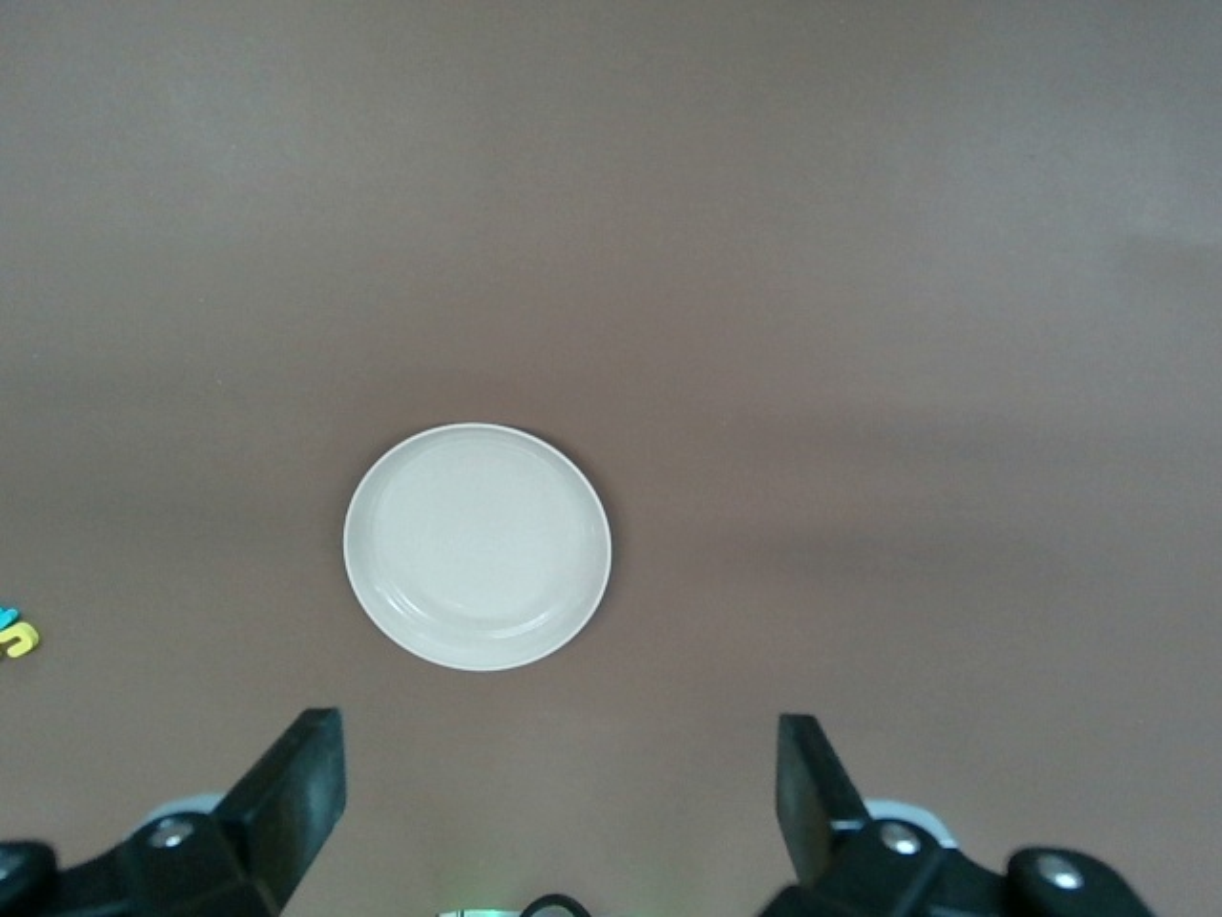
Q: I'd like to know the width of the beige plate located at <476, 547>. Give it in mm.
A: Just about 199mm.
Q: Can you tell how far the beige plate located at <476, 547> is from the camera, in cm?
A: The beige plate located at <476, 547> sits about 57.1cm away.
